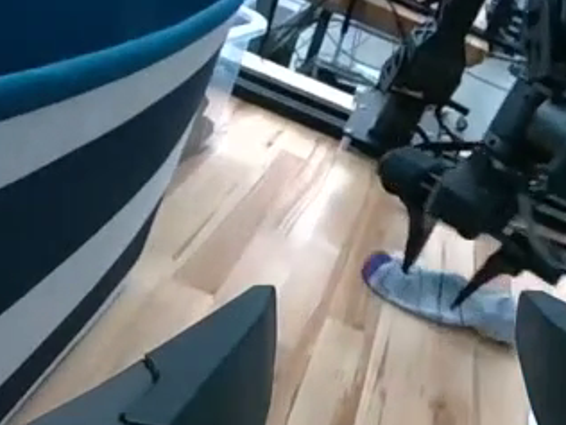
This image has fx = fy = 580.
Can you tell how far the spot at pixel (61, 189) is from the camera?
Approximately 7.4 in.

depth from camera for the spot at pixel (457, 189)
Looks like 17.7 in.

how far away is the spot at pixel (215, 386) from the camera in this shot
2.8 in, roughly.

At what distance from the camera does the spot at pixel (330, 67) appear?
It's about 109.4 in away.

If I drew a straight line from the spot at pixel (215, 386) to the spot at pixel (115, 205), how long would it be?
That's roughly 7.8 in.

